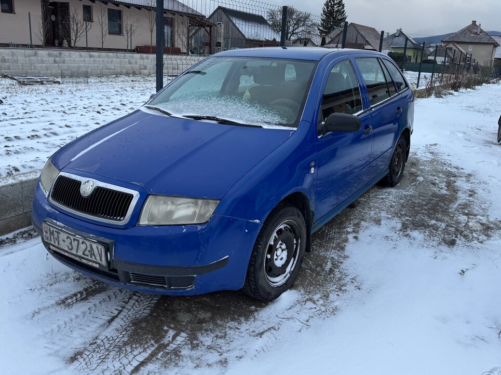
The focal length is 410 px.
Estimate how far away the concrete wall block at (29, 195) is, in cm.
358.2
